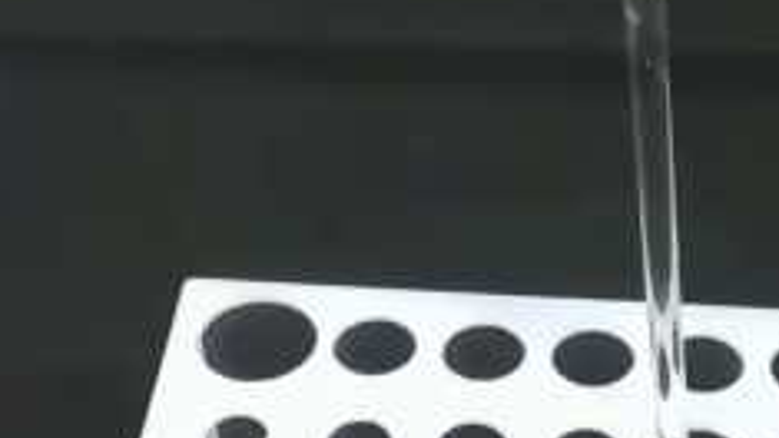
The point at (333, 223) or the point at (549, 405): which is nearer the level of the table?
The point at (333, 223)
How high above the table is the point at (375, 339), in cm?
7.9 cm
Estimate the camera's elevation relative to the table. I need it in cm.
47.7 cm
